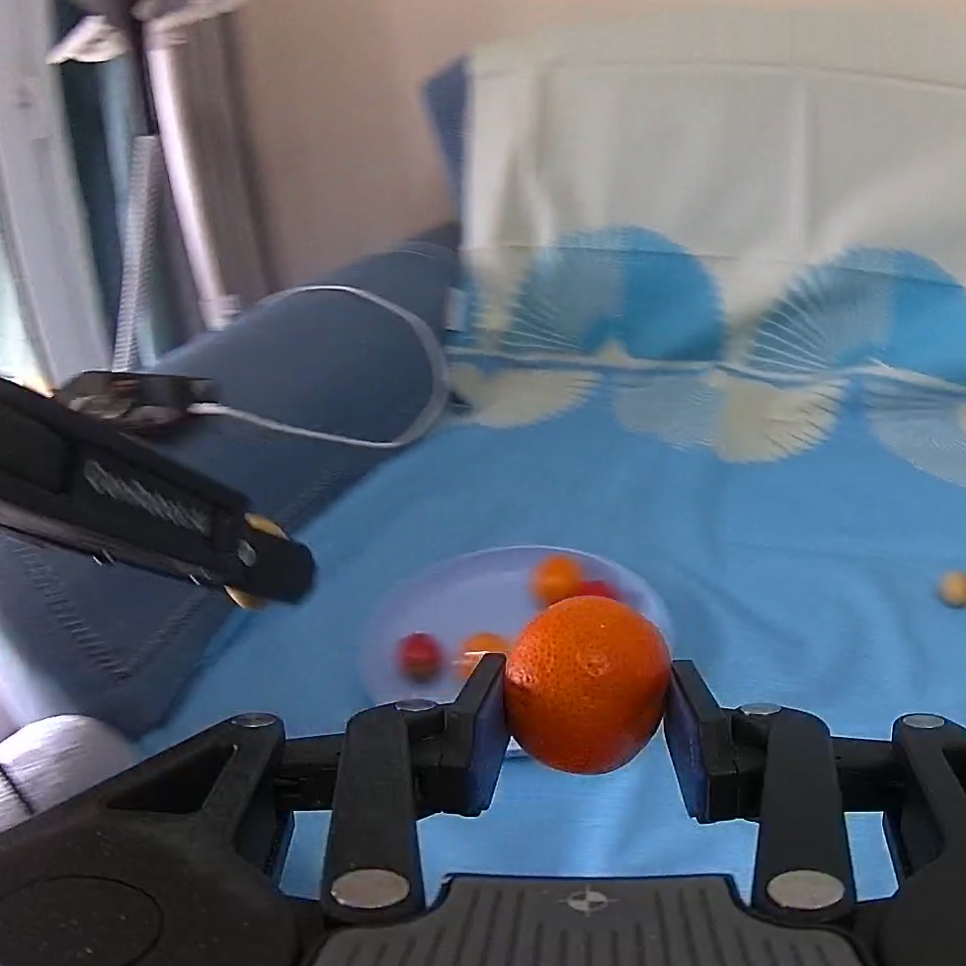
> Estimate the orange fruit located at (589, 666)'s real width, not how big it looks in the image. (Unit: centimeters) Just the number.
2.7
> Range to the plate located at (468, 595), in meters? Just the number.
0.529
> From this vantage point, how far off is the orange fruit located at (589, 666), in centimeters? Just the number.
11.7
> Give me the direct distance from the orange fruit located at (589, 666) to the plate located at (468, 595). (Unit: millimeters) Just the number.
423
